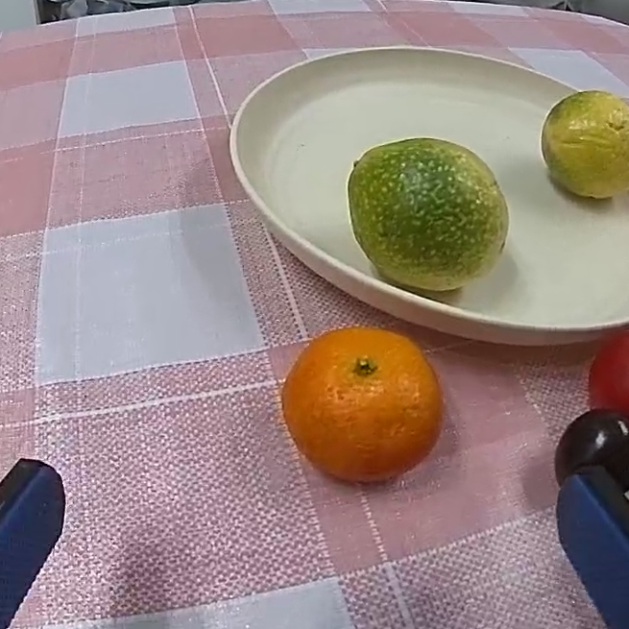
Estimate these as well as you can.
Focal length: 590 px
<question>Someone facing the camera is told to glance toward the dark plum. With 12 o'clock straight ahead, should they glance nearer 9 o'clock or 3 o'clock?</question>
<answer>9 o'clock</answer>
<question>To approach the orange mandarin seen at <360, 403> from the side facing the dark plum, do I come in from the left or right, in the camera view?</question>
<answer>right</answer>
